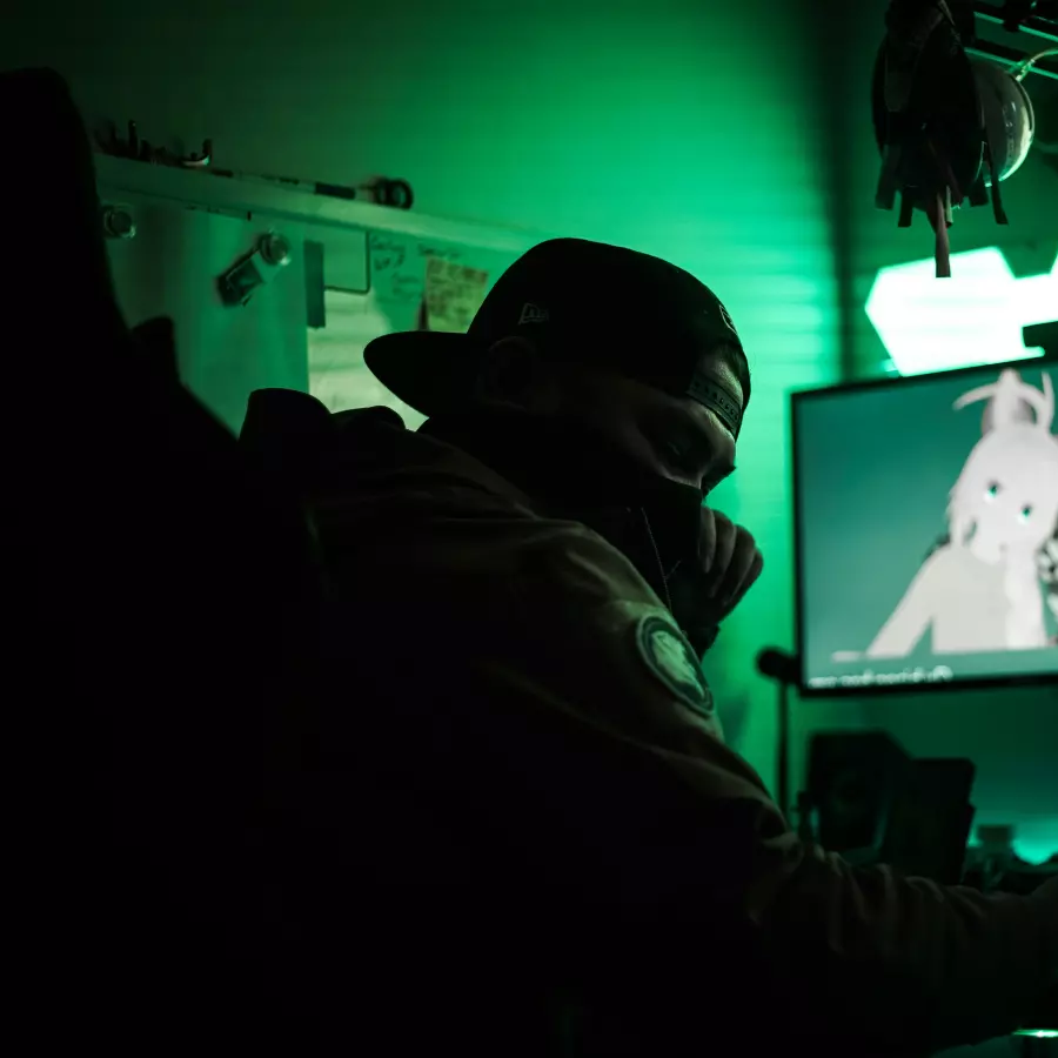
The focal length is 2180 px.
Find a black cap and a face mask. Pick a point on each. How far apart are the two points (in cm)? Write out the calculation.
Black cap: at (577, 329), depth ≈ 151.5 cm
Face mask: at (594, 488), depth ≈ 148.6 cm
Gap in the image plane ≈ 11.2 cm
Depth gap = 151.5 − 148.6 = 2.9 cm
Total distance = √(gap in the image plane² + depth gap²) = √(11.2² + 2.9²) = 11.6 cm
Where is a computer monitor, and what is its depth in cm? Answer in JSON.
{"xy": [1043, 520], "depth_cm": 242.8}
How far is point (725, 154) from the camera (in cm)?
295.3
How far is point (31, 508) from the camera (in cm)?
111.7
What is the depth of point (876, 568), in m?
2.550
